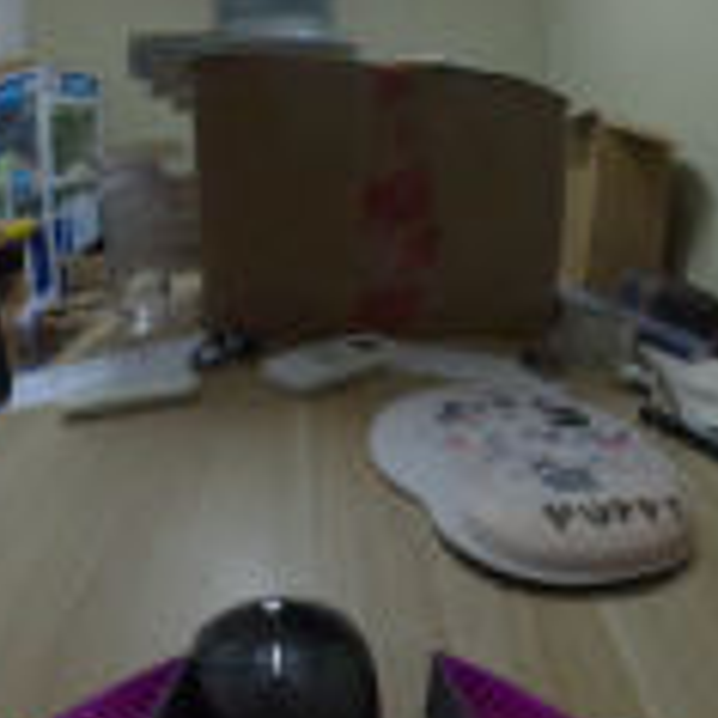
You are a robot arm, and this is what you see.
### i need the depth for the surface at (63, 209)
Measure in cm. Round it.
298 centimetres

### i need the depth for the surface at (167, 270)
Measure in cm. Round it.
63 centimetres

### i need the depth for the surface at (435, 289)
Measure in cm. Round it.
59 centimetres

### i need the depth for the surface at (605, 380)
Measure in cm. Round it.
52 centimetres

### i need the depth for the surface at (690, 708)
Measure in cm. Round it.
16 centimetres

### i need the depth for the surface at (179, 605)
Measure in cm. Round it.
21 centimetres

